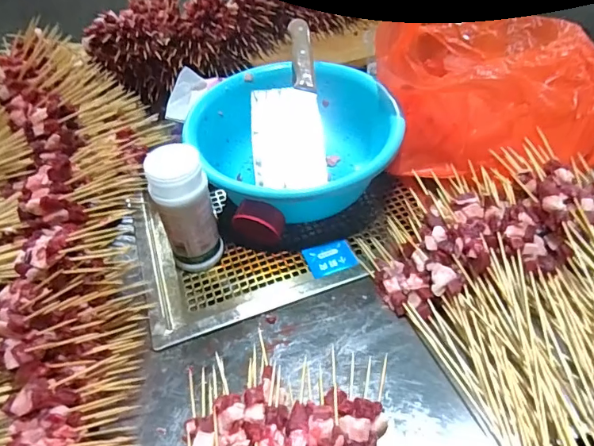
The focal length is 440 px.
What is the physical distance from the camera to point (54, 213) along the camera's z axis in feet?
1.493

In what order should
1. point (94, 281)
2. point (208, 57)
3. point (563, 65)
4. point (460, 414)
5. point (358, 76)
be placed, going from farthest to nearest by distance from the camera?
point (208, 57)
point (358, 76)
point (563, 65)
point (94, 281)
point (460, 414)

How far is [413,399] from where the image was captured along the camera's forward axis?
0.430 meters

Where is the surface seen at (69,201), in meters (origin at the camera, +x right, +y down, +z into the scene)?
(-0.234, -0.022, 0.455)

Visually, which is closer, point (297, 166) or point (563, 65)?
point (563, 65)

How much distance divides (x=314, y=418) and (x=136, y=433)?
0.171 m

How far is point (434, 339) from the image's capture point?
1.514 feet

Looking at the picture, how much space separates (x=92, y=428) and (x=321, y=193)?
1.188 feet

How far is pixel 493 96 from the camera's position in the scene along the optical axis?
0.520m

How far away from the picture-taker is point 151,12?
0.741 m

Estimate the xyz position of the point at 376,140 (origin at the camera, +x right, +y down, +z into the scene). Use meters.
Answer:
(0.120, -0.125, 0.670)

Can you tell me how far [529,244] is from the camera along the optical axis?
0.466 metres

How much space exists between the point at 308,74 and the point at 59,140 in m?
0.369

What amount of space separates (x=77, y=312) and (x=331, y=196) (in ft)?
1.076

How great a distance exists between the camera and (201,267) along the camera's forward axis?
57.3 cm

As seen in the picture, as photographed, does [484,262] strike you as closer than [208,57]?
Yes

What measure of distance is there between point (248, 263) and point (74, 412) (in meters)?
0.256

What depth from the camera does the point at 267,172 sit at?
667 mm

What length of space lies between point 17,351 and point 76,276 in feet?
0.268

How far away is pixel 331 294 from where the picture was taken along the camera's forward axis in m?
0.517

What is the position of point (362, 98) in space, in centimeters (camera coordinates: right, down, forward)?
(9.7, -18.5, 66.2)

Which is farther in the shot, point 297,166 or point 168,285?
point 297,166

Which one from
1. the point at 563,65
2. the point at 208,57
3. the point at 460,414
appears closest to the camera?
the point at 460,414
